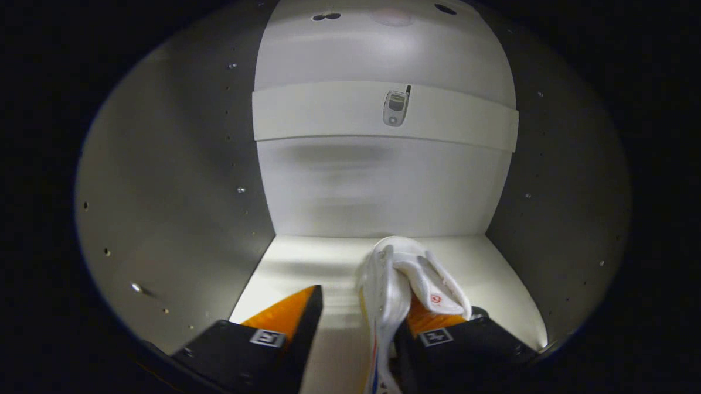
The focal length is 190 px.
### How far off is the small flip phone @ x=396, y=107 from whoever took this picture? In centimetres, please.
18.6

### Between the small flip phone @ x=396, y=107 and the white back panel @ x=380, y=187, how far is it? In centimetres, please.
11.1

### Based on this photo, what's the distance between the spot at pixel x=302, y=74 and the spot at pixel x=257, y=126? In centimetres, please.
8.8

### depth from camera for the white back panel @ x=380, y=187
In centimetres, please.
23.2

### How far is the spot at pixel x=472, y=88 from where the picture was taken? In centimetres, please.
16.4

